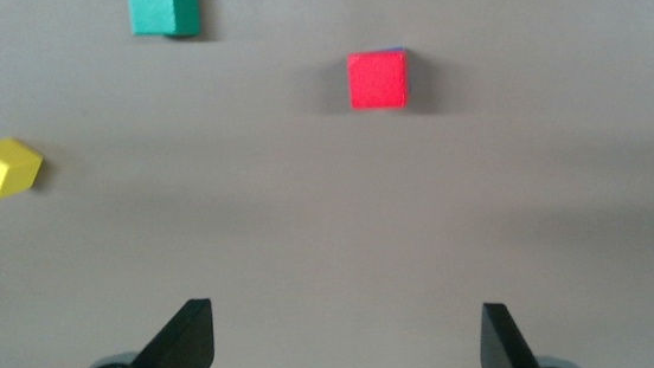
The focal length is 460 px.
Would you say the red block located at (379, 79) is less than 480mm from the gripper's fingertips? Answer: yes
